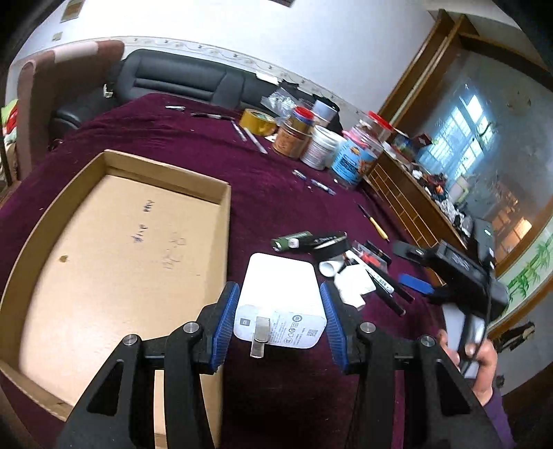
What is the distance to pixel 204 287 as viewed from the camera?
204 millimetres

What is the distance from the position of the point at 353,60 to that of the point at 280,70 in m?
0.634

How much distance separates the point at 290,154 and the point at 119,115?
451 millimetres

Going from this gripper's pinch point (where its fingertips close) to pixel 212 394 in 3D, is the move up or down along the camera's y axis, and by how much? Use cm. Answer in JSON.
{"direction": "down", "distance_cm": 8.2}

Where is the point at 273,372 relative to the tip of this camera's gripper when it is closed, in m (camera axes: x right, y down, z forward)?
(-0.003, 0.099, 0.045)

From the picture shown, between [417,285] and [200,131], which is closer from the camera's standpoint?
[417,285]

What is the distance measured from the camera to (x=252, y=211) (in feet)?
1.066

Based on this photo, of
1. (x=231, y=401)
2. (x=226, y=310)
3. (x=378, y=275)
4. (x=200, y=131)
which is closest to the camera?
(x=226, y=310)

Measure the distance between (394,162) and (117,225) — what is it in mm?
1505

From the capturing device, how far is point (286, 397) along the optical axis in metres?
0.160

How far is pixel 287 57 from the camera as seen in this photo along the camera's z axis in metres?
1.218

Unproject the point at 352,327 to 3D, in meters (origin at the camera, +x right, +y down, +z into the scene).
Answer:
(0.030, 0.038, 0.077)

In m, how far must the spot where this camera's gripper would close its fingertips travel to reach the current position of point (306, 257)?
0.183

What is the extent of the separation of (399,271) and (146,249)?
18.68 inches

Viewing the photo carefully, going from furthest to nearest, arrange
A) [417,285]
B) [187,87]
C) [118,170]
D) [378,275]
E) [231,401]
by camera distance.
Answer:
[187,87]
[378,275]
[417,285]
[118,170]
[231,401]

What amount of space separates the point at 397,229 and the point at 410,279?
0.862ft

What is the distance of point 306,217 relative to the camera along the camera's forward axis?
383 millimetres

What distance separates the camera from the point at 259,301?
3.87 inches

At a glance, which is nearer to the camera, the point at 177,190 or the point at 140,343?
the point at 140,343

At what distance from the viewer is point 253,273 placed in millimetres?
123

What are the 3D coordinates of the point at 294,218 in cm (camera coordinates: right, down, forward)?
(2.9, -2.7, 36.3)

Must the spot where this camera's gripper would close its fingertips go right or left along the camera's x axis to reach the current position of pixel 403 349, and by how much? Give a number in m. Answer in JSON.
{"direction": "right", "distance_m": 0.050}

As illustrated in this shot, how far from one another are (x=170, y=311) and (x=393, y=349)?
0.179 meters

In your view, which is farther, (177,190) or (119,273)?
(177,190)

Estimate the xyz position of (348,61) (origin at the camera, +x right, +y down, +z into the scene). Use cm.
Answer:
(58.5, -142.3, 125.2)

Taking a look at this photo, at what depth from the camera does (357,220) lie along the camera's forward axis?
0.477 meters

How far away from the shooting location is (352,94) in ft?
4.859
